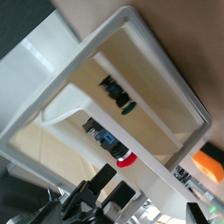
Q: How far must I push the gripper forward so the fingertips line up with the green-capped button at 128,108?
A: 10.0 in
